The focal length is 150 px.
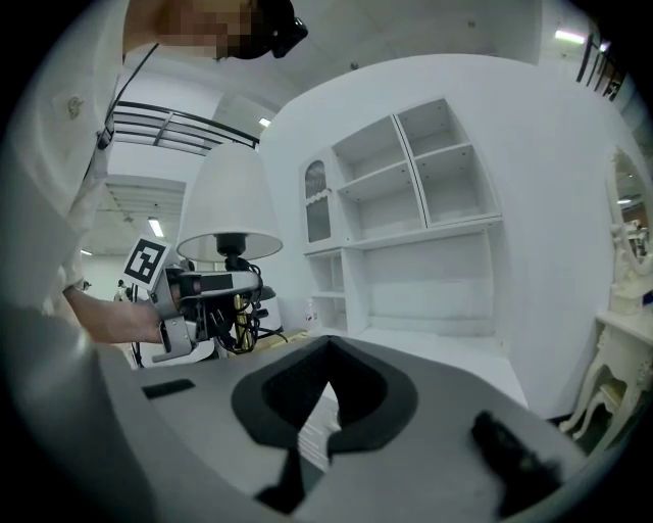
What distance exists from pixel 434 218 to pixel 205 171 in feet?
3.024

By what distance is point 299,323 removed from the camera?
1.365m

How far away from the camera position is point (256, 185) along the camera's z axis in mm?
200

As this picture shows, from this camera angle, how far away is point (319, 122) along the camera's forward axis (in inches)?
49.05

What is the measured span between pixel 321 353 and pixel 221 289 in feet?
0.495

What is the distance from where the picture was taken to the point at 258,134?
234.4 cm

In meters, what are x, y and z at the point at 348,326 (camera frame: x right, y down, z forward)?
(0.111, 0.357, 0.791)

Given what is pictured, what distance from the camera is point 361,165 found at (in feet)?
3.182

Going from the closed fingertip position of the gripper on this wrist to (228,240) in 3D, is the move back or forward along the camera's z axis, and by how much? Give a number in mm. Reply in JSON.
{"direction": "forward", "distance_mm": 89}

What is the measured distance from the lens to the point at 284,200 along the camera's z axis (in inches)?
62.15

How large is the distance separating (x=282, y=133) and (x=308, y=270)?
6.645 ft

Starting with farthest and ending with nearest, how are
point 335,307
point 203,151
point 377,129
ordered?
point 203,151 > point 335,307 > point 377,129

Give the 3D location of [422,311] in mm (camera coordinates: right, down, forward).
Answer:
(520, 278, 745)

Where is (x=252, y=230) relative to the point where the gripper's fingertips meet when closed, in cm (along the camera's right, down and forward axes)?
(-8.7, -9.0, 7.4)

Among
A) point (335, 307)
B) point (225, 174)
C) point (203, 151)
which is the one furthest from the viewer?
point (203, 151)

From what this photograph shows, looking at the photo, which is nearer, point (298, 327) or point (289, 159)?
point (298, 327)

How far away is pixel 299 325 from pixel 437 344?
1.124m

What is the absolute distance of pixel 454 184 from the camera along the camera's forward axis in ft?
2.046

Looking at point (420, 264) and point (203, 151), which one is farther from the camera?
point (203, 151)

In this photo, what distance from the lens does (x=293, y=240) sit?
144.6cm

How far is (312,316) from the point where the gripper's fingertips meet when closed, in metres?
0.831

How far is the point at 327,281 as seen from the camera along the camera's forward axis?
1076 millimetres

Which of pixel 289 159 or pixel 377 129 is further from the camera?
pixel 289 159

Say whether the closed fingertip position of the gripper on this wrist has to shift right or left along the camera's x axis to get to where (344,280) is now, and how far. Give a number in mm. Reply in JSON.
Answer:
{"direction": "right", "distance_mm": 94}

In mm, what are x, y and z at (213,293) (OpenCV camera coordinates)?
(-141, 41, 164)

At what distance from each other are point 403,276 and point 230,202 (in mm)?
872

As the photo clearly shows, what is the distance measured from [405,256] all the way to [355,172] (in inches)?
26.74
